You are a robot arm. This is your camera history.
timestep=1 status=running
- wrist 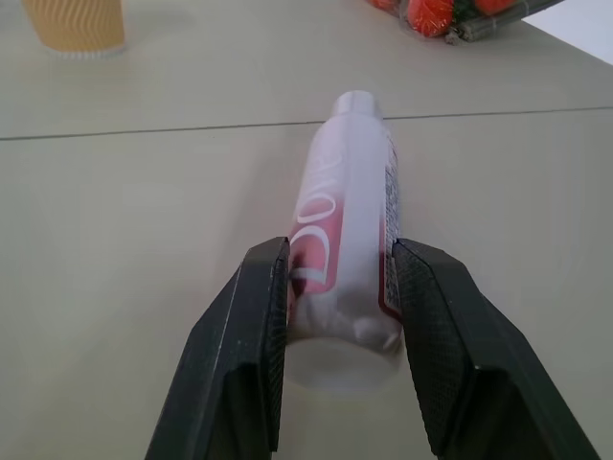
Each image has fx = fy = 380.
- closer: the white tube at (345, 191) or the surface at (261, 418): surface at (261, 418)
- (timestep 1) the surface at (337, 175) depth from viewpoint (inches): 4.8
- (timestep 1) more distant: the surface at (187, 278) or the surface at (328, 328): surface at (187, 278)
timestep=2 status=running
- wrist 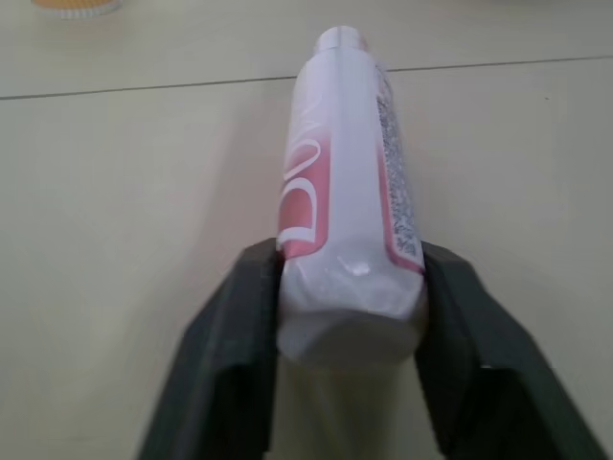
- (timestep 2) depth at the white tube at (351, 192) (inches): 3.2
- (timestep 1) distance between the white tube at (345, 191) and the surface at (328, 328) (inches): 1.8
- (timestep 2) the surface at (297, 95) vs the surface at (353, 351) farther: surface at (297, 95)
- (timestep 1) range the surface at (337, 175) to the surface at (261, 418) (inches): 3.1
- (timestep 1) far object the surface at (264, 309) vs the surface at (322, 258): surface at (322, 258)
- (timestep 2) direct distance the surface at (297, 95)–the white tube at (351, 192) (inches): 2.5
